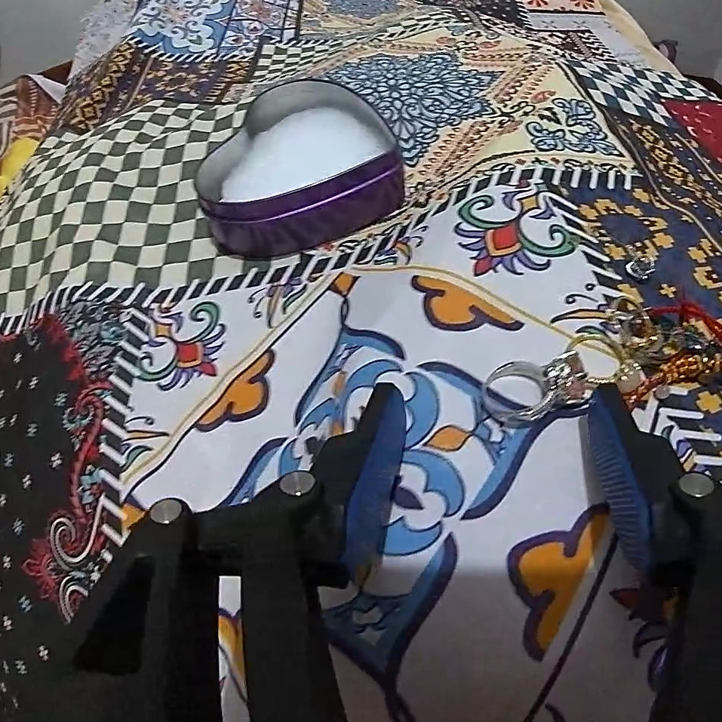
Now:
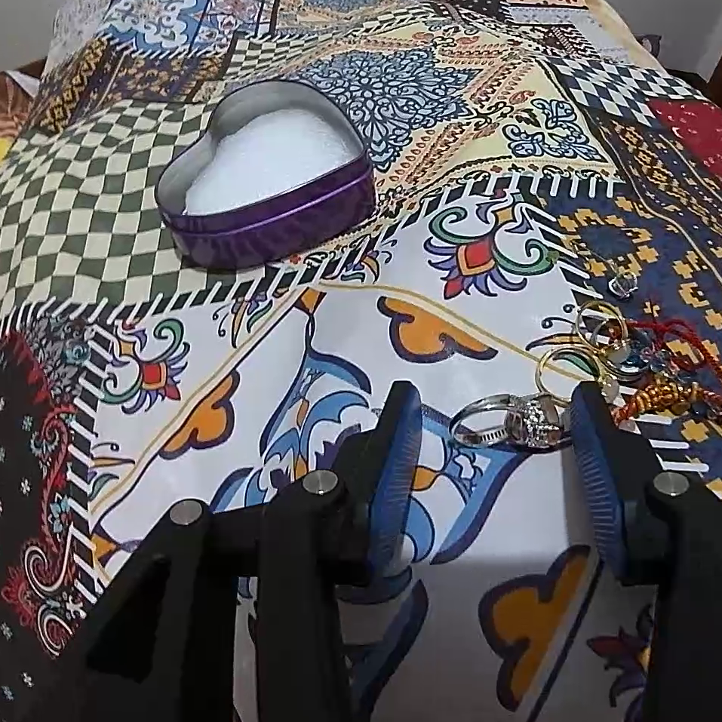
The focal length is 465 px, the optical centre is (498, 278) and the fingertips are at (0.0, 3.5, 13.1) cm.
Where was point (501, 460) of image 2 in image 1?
[527, 425]
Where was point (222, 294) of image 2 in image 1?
[257, 279]
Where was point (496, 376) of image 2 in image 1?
[523, 344]
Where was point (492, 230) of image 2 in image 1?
[517, 216]
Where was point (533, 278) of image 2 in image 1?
[557, 259]
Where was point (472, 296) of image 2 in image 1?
[500, 274]
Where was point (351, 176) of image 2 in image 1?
[382, 169]
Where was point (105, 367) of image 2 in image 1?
[141, 347]
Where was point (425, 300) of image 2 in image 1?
[456, 277]
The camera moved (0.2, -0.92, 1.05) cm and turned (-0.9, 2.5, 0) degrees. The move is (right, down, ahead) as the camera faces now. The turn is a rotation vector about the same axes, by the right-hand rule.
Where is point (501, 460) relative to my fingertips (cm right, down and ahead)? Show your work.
In image 1: (527, 425)
Lens distortion: too large to triangulate
Depth by eye ≈ 11.8 cm
Right of the camera ≈ 0.1 cm
Down from the camera ≈ 4.9 cm
Offset = (right, down, depth) - fingertips = (0.1, 4.9, 11.8) - (0.0, 3.5, 13.1) = (0.1, 1.4, -1.3) cm
Is that point where the fingertips would close? maybe
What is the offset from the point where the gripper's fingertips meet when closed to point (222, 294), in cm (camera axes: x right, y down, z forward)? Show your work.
In image 1: (257, 279)
Lens distortion: too large to triangulate
Depth by eye ≈ 17.4 cm
Right of the camera ≈ -11.8 cm
Down from the camera ≈ 0.7 cm
Offset = (right, down, depth) - fingertips = (-11.8, 0.7, 17.4) - (0.0, 3.5, 13.1) = (-11.8, -2.8, 4.3) cm
Is that point where the fingertips would close? no
